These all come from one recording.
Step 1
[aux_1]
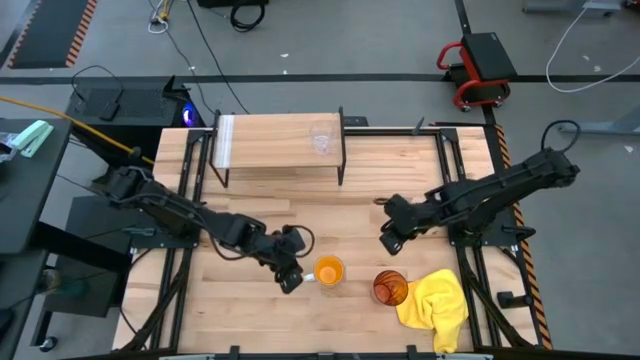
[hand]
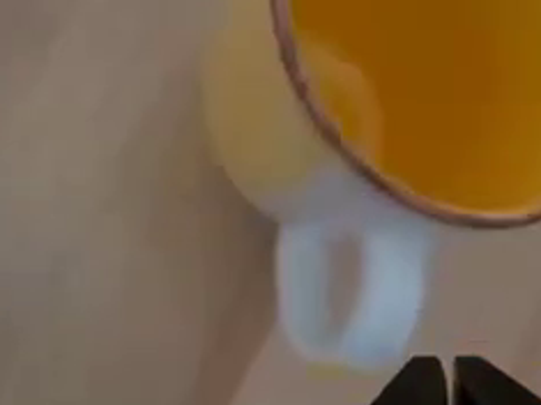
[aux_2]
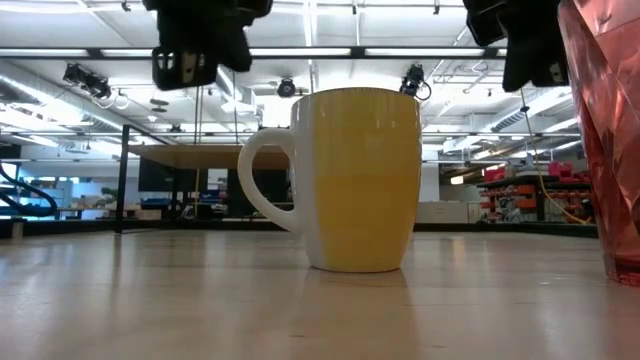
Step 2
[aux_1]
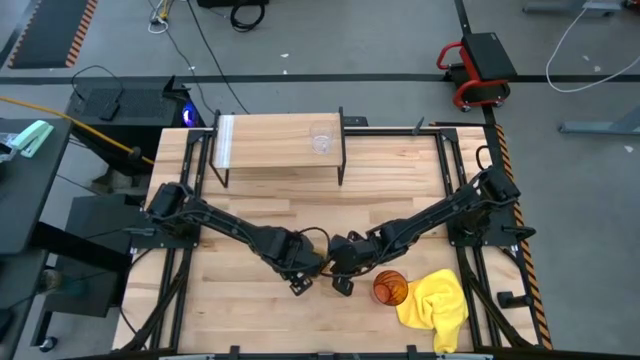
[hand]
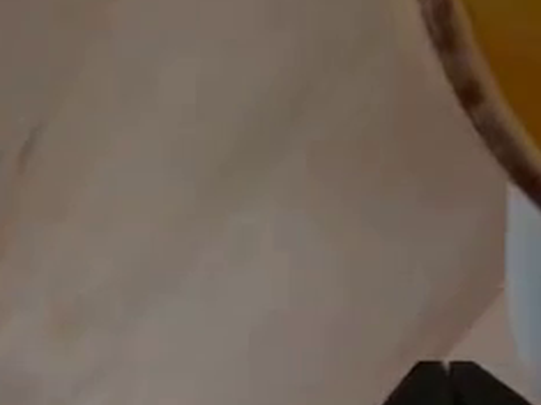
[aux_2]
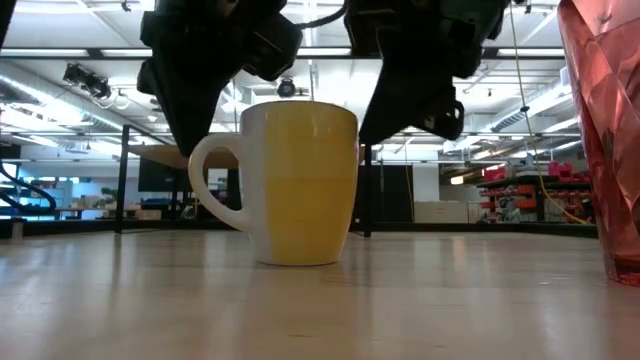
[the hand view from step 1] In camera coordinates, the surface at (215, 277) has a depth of 0.24 m.
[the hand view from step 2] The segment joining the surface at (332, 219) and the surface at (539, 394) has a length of 0.07 m.
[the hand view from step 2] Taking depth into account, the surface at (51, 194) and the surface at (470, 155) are 0.10 m apart.
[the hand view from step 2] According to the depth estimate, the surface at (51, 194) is 0.18 m from the camera.
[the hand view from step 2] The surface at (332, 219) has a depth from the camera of 0.18 m.
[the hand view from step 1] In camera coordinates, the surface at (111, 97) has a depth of 0.23 m.
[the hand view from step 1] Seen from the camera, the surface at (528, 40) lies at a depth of 0.18 m.
